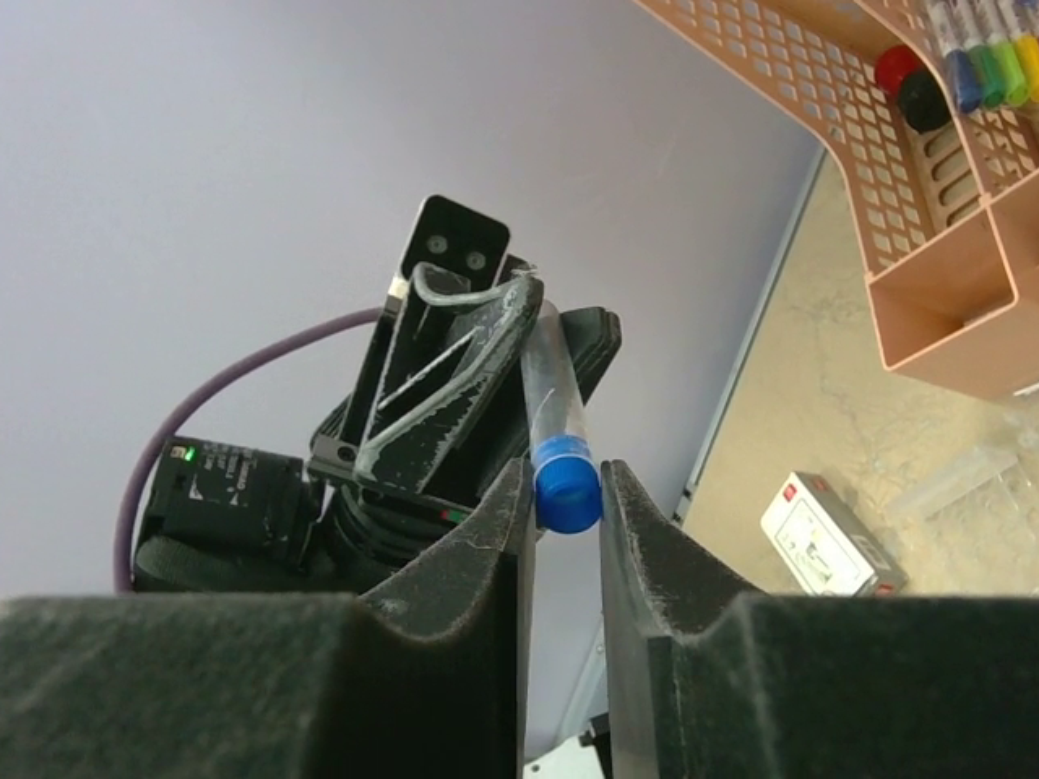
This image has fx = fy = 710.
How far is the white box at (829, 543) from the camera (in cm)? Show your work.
Actual span ~ 6.2 cm
Edge pixels: (792, 574), (859, 520)
Span in the image = sqrt((859 - 792)**2 + (574 - 520)**2) = 86 px
Distance from the camera = focal length * actual span / span in the image = 710 * 6.2 / 86 = 51.2 cm
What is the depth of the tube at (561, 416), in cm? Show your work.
Actual span ~ 1.2 cm
Edge pixels: (527, 420), (586, 414)
Span in the image = sqrt((586 - 527)**2 + (420 - 414)**2) = 59 px
Distance from the camera = focal length * actual span / span in the image = 710 * 1.2 / 59 = 14.4 cm
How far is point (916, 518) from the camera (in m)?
0.473
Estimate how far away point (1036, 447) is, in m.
0.409
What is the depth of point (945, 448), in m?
0.463
